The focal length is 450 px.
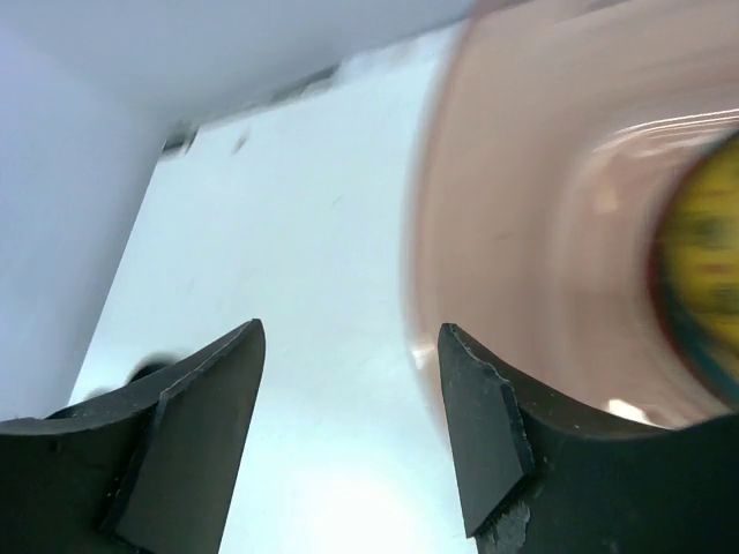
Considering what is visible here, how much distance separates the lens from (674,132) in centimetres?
32.4

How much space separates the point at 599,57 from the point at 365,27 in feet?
0.94

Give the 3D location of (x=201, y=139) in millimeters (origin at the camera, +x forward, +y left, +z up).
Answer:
(781, 292, 251)

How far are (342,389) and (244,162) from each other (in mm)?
404

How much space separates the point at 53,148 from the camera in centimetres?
75.4

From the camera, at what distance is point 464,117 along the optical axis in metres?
0.45

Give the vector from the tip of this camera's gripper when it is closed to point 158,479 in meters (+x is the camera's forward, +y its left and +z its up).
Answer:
(-0.072, 0.030, -0.017)

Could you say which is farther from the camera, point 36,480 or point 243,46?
point 243,46

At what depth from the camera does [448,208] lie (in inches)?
16.58

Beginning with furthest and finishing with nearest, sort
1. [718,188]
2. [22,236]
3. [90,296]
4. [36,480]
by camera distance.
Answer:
[90,296] > [22,236] > [718,188] > [36,480]

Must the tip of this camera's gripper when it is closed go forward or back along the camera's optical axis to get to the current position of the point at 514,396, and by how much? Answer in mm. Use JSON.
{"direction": "back", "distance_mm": 63}

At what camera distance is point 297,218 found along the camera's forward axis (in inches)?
21.63

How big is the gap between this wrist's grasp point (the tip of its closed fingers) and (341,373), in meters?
0.29

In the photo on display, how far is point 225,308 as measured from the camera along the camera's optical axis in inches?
22.69

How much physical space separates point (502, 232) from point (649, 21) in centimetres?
20.7

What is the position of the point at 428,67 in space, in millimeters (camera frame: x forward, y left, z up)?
(502, -66, 242)

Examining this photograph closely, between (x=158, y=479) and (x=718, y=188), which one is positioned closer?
(x=158, y=479)

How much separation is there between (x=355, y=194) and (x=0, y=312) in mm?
627

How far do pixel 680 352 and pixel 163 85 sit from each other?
0.82 metres

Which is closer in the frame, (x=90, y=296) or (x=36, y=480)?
(x=36, y=480)

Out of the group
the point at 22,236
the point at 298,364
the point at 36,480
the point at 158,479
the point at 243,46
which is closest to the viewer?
the point at 36,480

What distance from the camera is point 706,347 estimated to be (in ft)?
0.77

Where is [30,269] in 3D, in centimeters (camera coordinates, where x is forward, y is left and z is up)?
(73.9, 56.1, 2.4)

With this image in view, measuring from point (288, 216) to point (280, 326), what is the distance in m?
0.14

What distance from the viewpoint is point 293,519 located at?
0.41m

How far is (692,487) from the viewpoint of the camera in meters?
0.04

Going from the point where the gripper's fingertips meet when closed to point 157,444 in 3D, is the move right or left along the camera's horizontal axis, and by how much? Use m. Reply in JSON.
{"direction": "left", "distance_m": 0.030}
